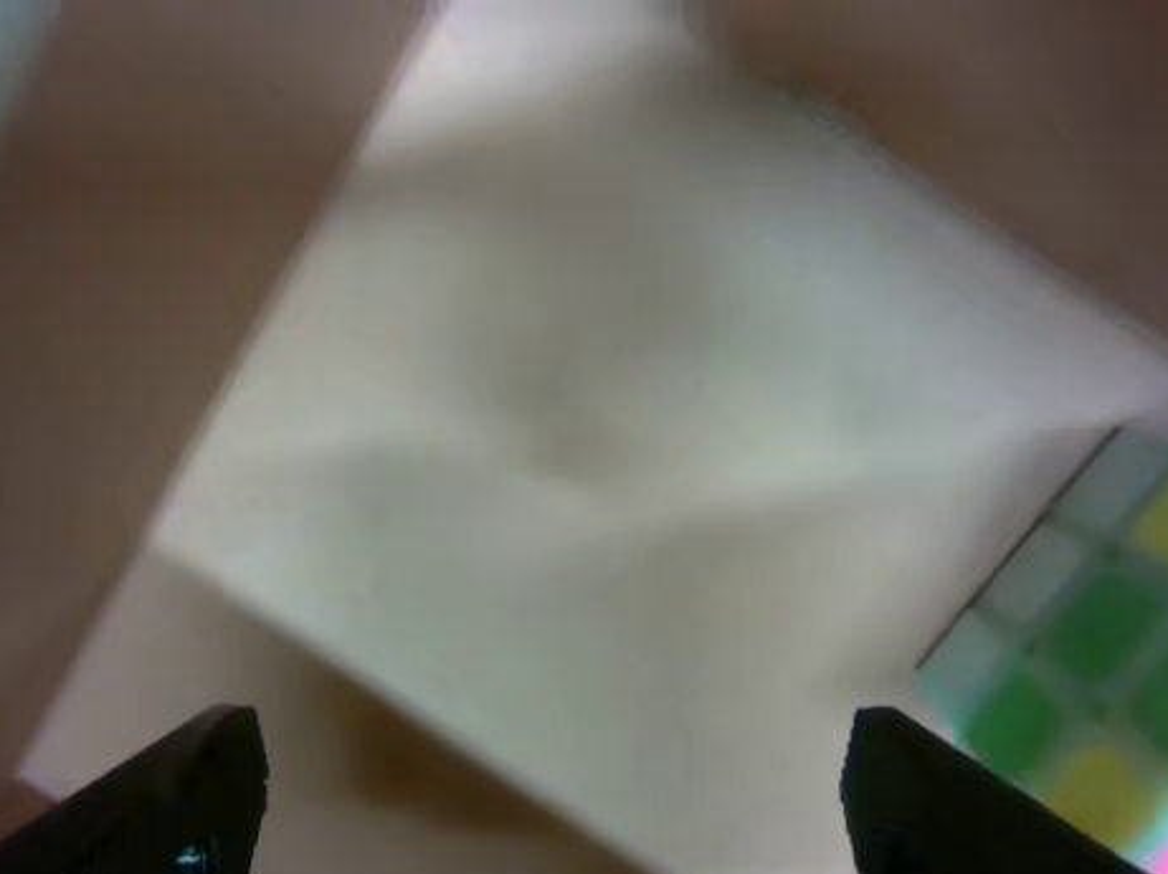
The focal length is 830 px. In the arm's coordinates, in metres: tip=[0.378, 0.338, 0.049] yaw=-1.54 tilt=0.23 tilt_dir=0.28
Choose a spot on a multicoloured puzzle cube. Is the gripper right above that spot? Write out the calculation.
Multicoloured puzzle cube: pixel (1141, 667)
Spot straight below the gripper: (559, 573)
Error right in the image ≈ 0.078 m
Error up in the image ≈ 0.005 m (as if seen from straight overhead; perspective puts the point's pixel below the landing spot)
Image right, in the arm's axes = (cos(yaw), sin(yaw)) = (cos(-1.54), sin(-1.54)) = (0.031, -1.000)
Image up, in the arm's axes = (-sin(yaw), cos(yaw)) = (1.000, 0.031)
Move = error right * image right + error up * image up = 0.078 * (0.031, -1.000) + 0.005 * (1.000, 0.031) = (0.007, -0.078) m
New position = tip + move = (0.378, 0.338) + (0.007, -0.078) = (0.385, 0.260) m
Distance to move = sqrt(0.007^2 + (-0.078)^2) = 0.078 m
Lined up (within 0.02 m)? 0.078 >= 0.02, so no
